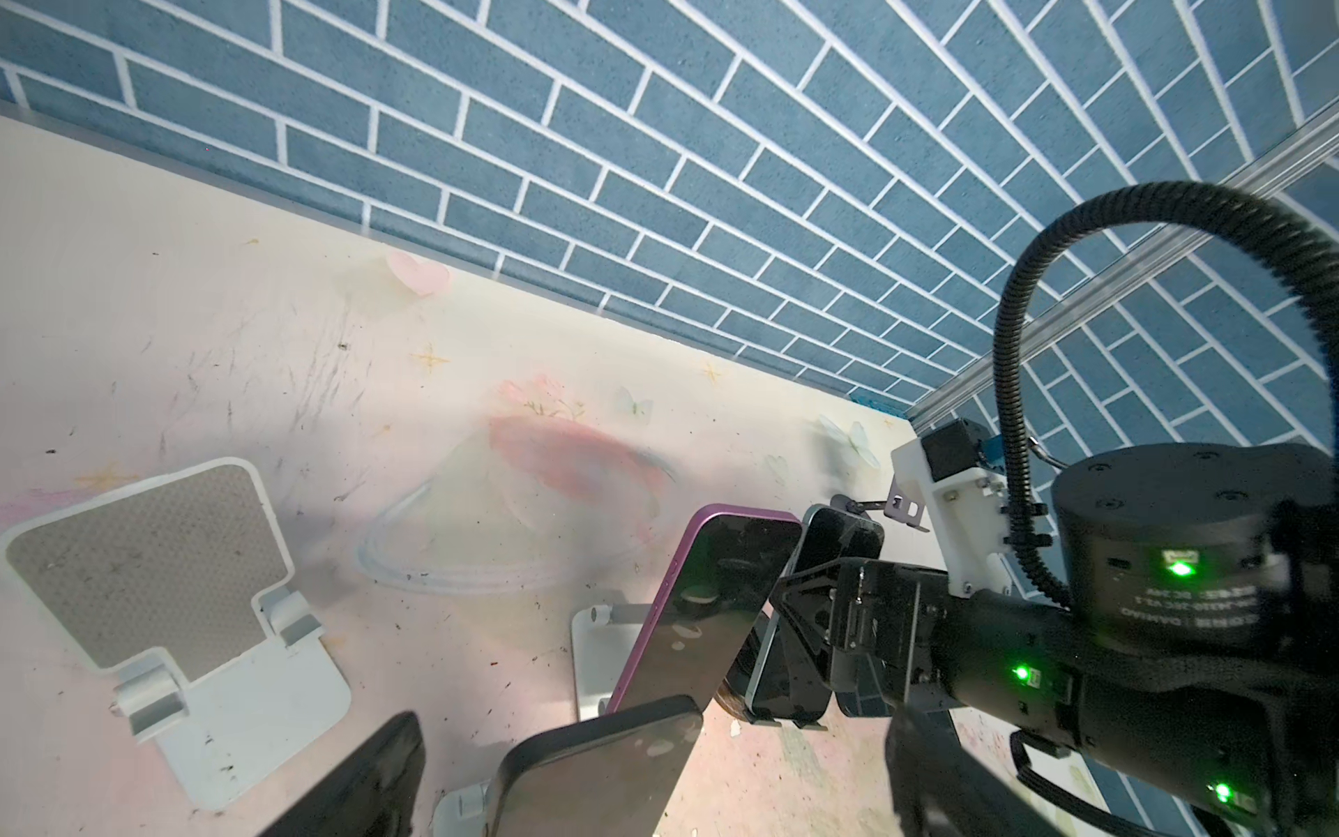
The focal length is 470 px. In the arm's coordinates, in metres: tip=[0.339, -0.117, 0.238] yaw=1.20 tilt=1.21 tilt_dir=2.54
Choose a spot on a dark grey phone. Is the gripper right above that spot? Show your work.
Dark grey phone: at (602, 768)
Spot straight below the gripper: (552, 754)
Error right in the picture ≈ 0.021 m
Error up in the picture ≈ -0.001 m
Picture right, in the arm's axes = (cos(yaw), sin(yaw)) = (cos(1.20), sin(1.20)) = (0.362, 0.932)
Picture up, in the arm's axes = (-sin(yaw), cos(yaw)) = (-0.932, 0.362)
Move = error right × picture right + error up × picture up = 0.021 × (0.362, 0.932) + (-0.001) × (-0.932, 0.362) = (0.009, 0.019) m
Goal = tip + move = (0.339, -0.117) + (0.009, 0.019) = (0.348, -0.098) m
Length of the move = √(0.009² + 0.019²) = 0.021 m
Lined up (within 0.02 m)? 0.021 ≥ 0.02, so no
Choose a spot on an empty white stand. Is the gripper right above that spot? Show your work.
Empty white stand: at (146, 566)
Spot straight below the gripper: (552, 754)
Error right in the picture ≈ -0.132 m
Error up in the picture ≈ 0.055 m
Picture right, in the arm's axes = (cos(yaw), sin(yaw)) = (cos(1.20), sin(1.20)) = (0.362, 0.932)
Picture up, in the arm's axes = (-sin(yaw), cos(yaw)) = (-0.932, 0.362)
Move = error right × picture right + error up × picture up = -0.132 × (0.362, 0.932) + 0.055 × (-0.932, 0.362) = (-0.099, -0.103) m
Goal = tip + move = (0.339, -0.117) + (-0.099, -0.103) = (0.240, -0.220) m
Length of the move = √((-0.099)² + (-0.103)²) = 0.143 m
Lined up (within 0.02 m)? 0.143 ≥ 0.02, so no
